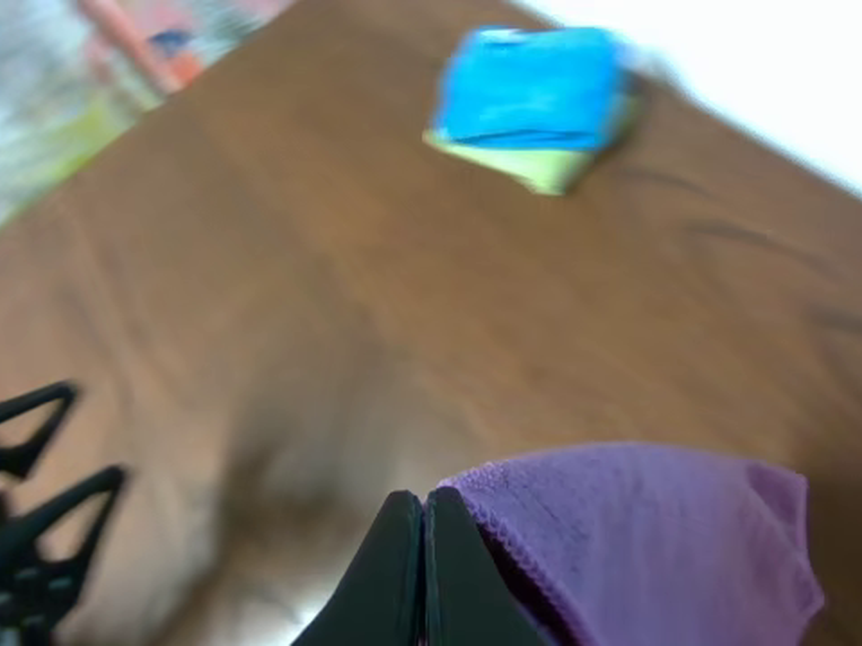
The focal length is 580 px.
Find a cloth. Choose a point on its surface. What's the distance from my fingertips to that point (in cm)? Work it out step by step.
Where the fingertips would meet: at (415, 534), depth ~ 9.5 cm
Cloth: at (536, 81), depth ~ 51.5 cm
Ahead = object depth - fingertip depth = 51.5 - 9.5 = 42.0 cm
Right of the fingertips ~ 10.6 cm
Down from the fingertips ~ -24.7 cm
Straight-line distance = sqrt(ahead**2 + right**2 + down**2) = sqrt(42.0**2 + 10.6**2 + (-24.7)**2) = 49.9 cm
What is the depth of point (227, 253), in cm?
61.5
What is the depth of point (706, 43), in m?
0.523
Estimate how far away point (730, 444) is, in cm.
40.4
